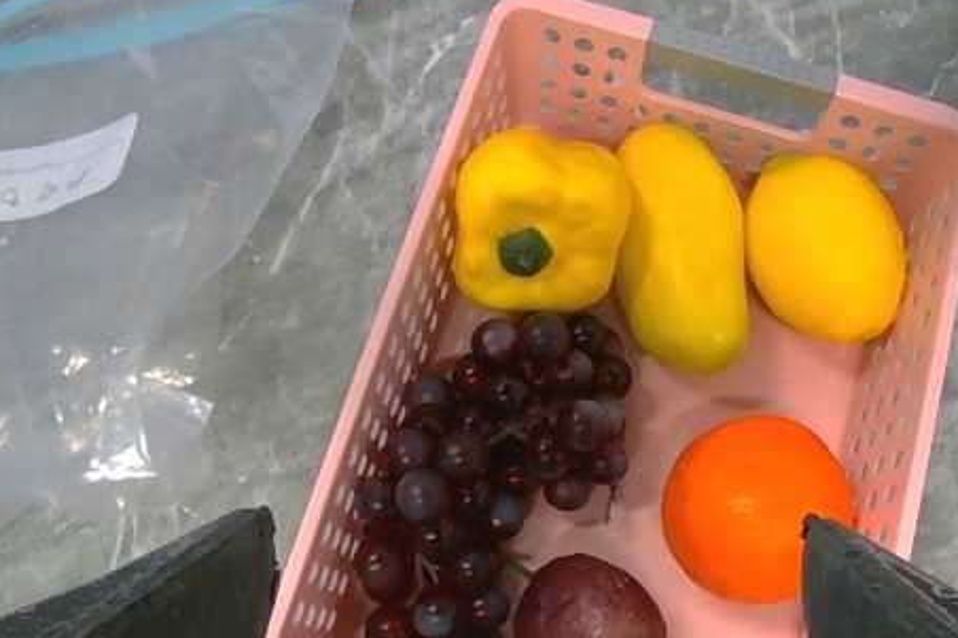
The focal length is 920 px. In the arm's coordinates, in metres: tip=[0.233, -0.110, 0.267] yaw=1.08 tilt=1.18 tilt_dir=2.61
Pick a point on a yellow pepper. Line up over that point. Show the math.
Yellow pepper: pixel (539, 185)
Where the gripper would land: (509, 626)
Error right in the image ≈ 0.006 m
Error up in the image ≈ 0.160 m
Image right, in the arm's axes = (cos(yaw), sin(yaw)) = (cos(1.08), sin(1.08)) = (0.471, 0.882)
Image up, in the arm's axes = (-sin(yaw), cos(yaw)) = (-0.882, 0.471)
Move = error right × image right + error up × image up = 0.006 × (0.471, 0.882) + 0.160 × (-0.882, 0.471) = (-0.138, 0.081) m
Goal = tip + move = (0.233, -0.110) + (-0.138, 0.081) = (0.095, -0.029) m
Length of the move = √((-0.138)² + 0.081²) = 0.160 m
Already lined up (within 0.02 m)? 0.160 ≥ 0.02, so no
